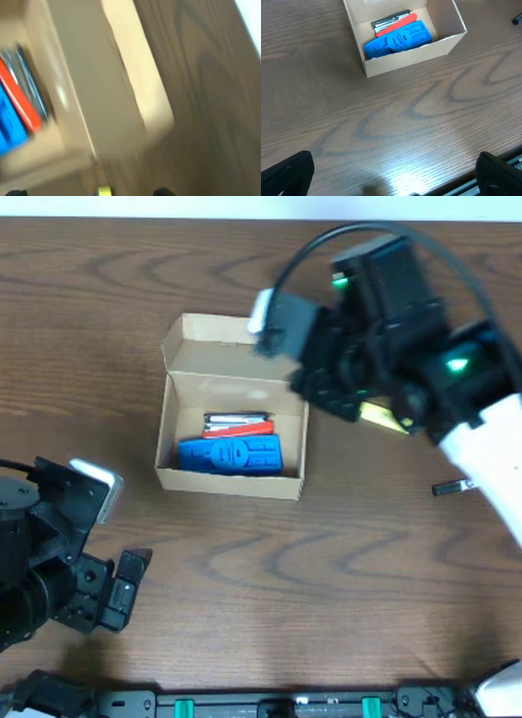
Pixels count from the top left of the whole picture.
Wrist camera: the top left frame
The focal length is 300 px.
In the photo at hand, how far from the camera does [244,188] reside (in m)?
0.456

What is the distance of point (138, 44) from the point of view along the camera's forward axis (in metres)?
0.382

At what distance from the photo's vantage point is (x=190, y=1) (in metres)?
0.470

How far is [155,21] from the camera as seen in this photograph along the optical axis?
43.8 cm

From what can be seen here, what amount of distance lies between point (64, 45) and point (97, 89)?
0.189ft

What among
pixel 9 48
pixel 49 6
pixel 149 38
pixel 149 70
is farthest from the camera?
pixel 149 38

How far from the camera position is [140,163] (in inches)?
15.51

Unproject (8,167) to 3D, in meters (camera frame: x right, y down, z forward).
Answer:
(-0.142, 0.081, 0.324)

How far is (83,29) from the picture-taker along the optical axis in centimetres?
32.4

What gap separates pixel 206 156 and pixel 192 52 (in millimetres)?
152

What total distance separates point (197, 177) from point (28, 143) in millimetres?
238

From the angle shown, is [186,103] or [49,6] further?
[186,103]

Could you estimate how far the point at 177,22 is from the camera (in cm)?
45.3

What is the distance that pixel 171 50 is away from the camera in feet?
1.449

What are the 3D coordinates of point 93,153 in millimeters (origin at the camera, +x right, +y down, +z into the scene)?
(-35, 51, 270)

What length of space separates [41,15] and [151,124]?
0.635 feet

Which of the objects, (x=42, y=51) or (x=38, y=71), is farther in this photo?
(x=38, y=71)
